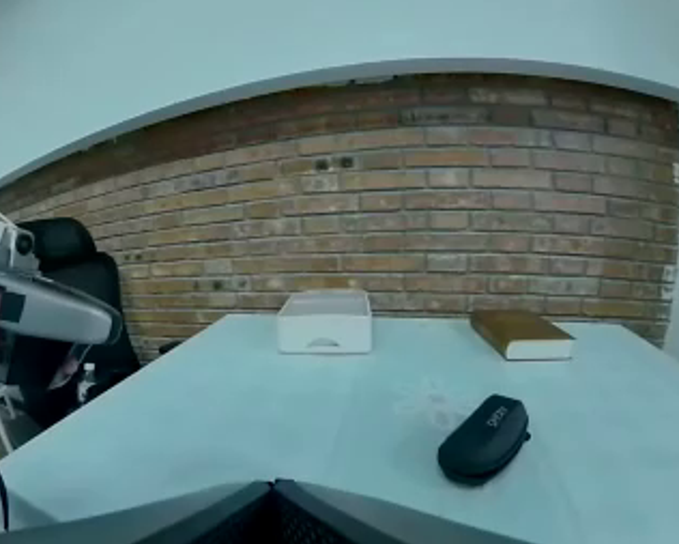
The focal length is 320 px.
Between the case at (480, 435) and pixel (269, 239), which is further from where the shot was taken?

Pixel (269, 239)

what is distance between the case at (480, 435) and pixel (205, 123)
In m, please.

About 1.132m

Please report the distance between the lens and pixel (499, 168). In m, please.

About 0.929m

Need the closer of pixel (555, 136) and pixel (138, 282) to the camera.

Pixel (555, 136)

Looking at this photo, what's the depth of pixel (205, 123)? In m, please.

About 1.008m

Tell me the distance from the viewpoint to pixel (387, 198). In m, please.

About 0.980m

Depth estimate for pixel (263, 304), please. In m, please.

About 1.076m

